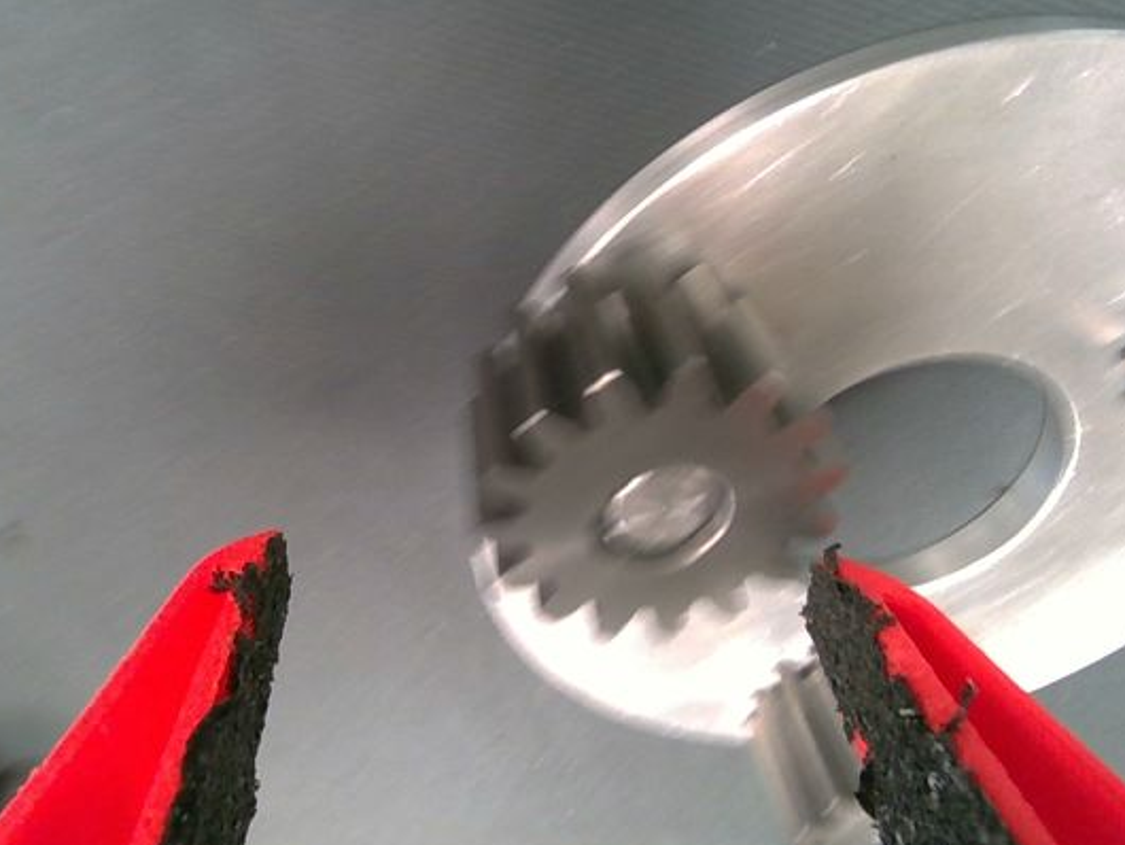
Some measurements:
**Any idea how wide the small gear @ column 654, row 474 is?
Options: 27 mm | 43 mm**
43 mm

